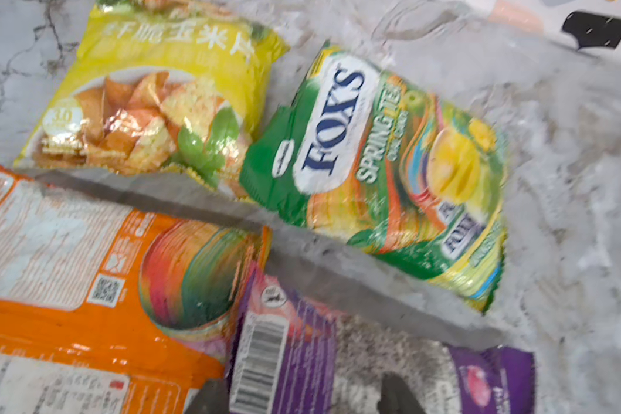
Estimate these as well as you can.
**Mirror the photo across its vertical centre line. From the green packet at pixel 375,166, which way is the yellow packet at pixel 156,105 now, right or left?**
Right

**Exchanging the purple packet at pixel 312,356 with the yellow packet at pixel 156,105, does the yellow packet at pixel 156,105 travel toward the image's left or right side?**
Right

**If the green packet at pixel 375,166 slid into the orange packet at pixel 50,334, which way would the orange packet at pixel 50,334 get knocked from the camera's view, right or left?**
Left

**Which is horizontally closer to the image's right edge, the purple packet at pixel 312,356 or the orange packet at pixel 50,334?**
The purple packet

